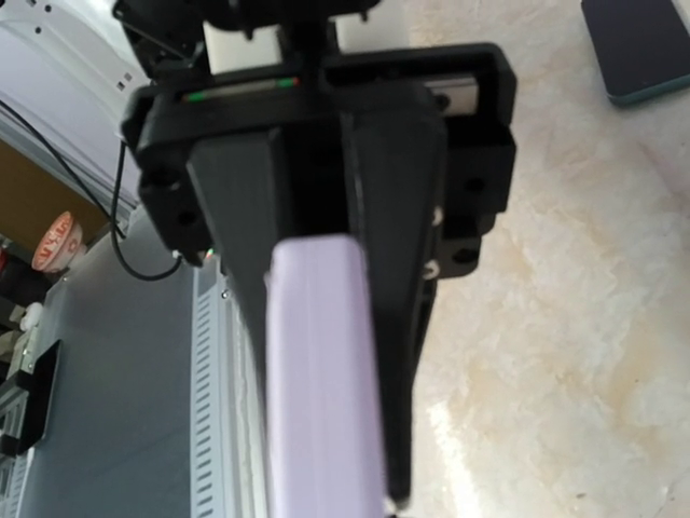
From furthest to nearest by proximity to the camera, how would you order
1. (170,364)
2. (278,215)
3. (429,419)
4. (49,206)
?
(49,206) → (170,364) → (429,419) → (278,215)

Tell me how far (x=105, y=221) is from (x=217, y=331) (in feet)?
1.626

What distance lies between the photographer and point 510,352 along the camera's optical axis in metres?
0.323

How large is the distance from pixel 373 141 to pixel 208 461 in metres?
0.390

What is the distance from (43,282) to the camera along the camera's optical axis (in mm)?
916

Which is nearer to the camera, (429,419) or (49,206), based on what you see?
(429,419)

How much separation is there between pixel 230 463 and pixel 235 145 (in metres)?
0.359

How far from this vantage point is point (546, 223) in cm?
35.4

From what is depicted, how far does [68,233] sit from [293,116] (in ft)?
2.794

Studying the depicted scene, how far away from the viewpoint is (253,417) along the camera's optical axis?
42.8 cm

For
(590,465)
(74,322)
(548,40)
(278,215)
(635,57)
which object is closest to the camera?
(278,215)

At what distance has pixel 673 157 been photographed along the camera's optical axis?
12.43 inches

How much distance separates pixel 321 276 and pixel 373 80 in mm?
80

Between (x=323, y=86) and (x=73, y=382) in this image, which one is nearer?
(x=323, y=86)

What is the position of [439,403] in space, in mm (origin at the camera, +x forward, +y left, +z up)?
(336, -62, -90)

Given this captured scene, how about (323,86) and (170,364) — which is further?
(170,364)

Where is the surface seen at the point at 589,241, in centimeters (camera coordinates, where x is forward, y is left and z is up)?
(32.6, -15.6, 1.1)

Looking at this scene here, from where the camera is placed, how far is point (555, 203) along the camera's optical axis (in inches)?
14.05

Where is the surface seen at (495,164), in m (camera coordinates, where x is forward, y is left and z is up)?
(0.141, -0.041, 0.025)

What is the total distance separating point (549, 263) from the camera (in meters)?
0.337

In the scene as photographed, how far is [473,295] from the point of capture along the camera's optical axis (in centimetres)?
36.2

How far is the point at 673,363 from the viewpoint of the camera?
257 millimetres
